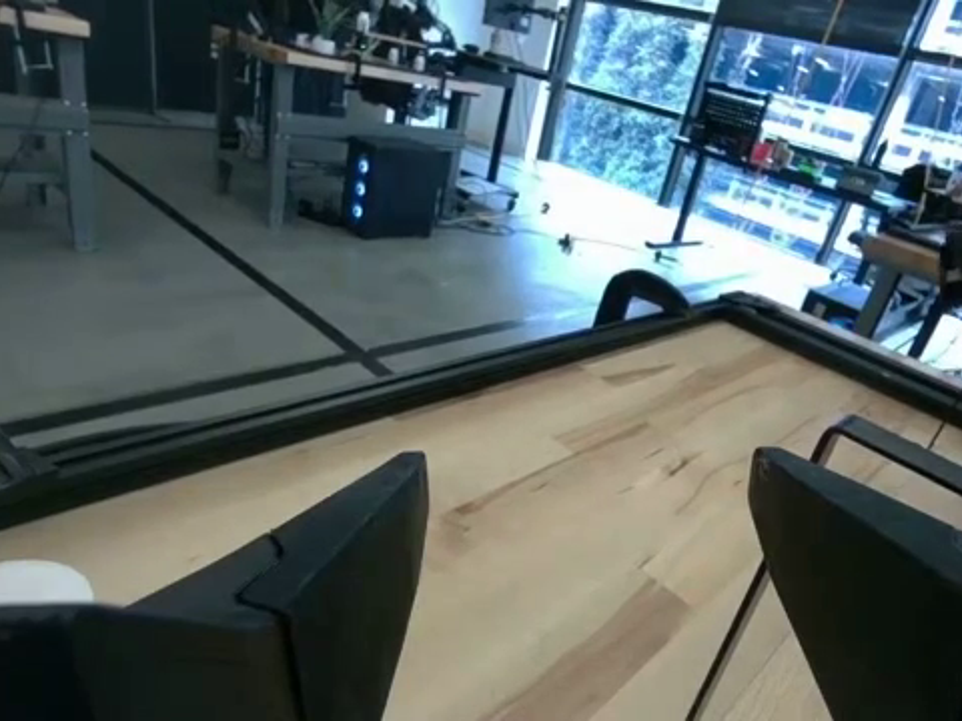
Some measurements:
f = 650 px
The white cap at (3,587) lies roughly 188 mm from the fingertips.
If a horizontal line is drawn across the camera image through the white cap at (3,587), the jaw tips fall above it.
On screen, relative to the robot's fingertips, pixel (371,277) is higher.
